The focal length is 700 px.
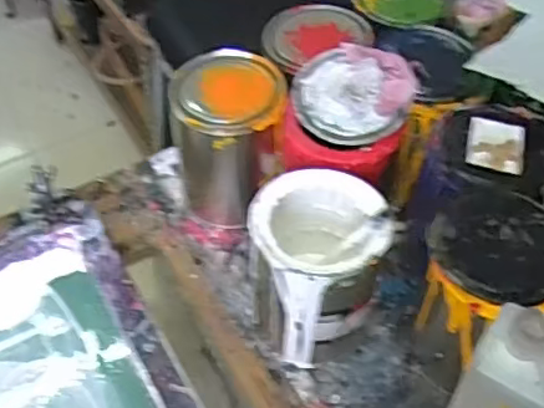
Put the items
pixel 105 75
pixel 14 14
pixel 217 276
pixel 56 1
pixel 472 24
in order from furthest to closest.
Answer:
1. pixel 14 14
2. pixel 56 1
3. pixel 105 75
4. pixel 472 24
5. pixel 217 276

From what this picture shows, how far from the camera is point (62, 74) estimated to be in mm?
1994

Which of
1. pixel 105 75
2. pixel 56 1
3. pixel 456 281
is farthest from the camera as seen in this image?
pixel 56 1

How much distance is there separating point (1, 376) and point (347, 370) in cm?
31.0

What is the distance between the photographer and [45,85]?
1972mm

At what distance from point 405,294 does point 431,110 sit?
175mm

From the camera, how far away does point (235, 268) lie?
0.705m

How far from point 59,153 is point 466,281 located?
1.540 m

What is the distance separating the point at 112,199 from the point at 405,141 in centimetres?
31.8

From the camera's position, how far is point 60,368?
61.5 cm

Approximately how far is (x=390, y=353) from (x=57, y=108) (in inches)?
59.63

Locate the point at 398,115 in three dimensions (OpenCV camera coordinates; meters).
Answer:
(0.112, -0.079, 0.624)

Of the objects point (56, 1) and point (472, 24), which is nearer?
point (472, 24)

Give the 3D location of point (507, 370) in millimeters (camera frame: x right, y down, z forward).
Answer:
(142, 101, 432)

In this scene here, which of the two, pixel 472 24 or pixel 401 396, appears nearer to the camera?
pixel 401 396

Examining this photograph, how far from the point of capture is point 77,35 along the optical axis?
73.27 inches

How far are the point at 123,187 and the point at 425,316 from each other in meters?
0.358

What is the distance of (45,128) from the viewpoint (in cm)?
190.9

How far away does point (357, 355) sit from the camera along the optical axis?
2.117ft

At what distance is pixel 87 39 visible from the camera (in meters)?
1.841

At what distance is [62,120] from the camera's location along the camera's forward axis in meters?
1.909

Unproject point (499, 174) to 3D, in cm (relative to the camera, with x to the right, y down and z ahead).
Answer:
(18.7, -2.4, 58.6)
